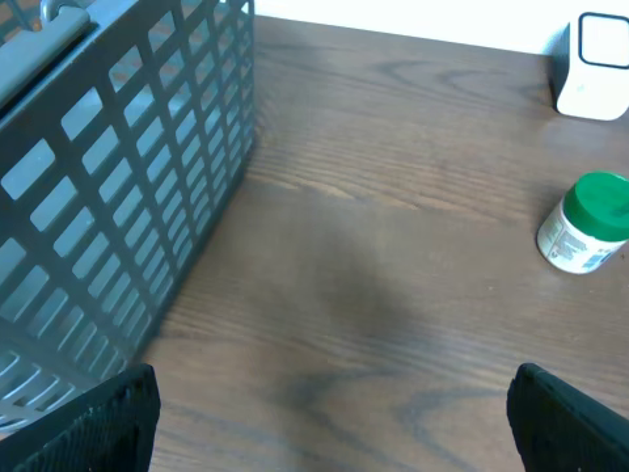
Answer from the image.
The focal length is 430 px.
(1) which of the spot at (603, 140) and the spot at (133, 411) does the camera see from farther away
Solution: The spot at (603, 140).
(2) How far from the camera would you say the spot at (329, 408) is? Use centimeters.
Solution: 34.6 centimetres.
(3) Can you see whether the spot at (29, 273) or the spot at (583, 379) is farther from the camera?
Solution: The spot at (583, 379).
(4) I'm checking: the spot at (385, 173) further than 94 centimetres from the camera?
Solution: No.
